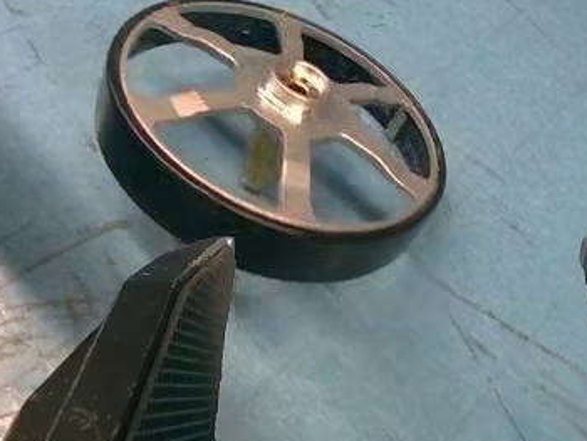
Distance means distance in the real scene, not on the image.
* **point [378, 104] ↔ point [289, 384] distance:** 2.9 in.
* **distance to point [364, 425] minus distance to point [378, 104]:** -1.1 in.
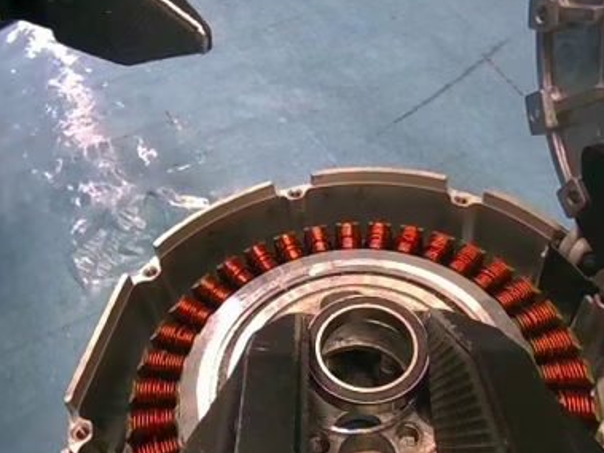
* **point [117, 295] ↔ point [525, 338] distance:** 2.9 in.
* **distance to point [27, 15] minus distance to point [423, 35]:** -2.5 in.
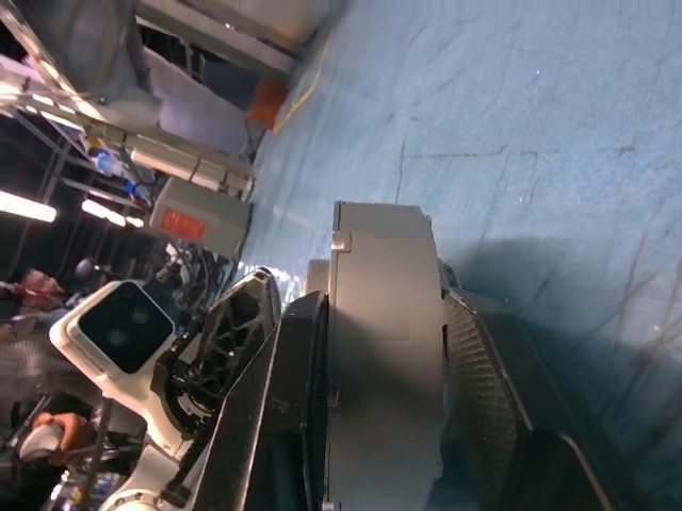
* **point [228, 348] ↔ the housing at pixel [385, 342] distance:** 4.8 in.
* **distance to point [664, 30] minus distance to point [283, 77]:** -31.6 in.
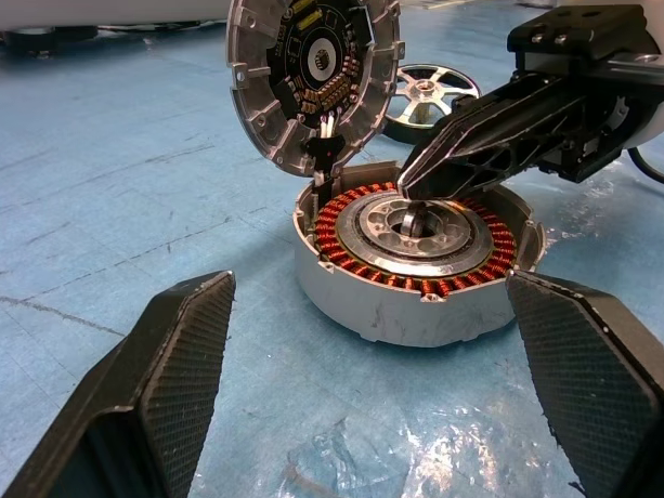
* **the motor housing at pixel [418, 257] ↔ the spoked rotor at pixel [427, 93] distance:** 7.5 in.
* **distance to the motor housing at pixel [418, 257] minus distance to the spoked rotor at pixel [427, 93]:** -5.9 in.
